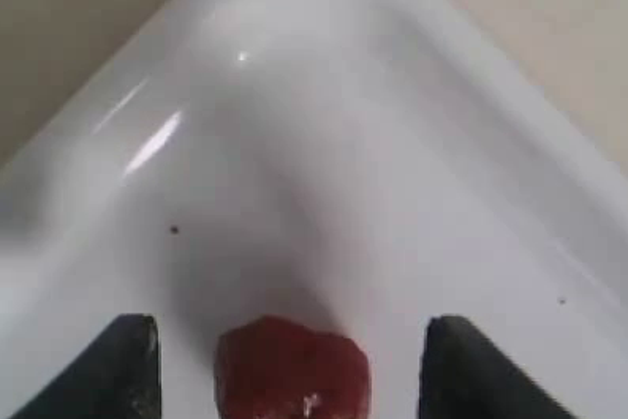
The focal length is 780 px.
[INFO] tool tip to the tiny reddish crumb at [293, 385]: 0.3 inches
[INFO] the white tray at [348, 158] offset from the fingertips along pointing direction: 1.2 inches
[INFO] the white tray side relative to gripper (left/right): right
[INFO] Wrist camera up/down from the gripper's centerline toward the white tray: up
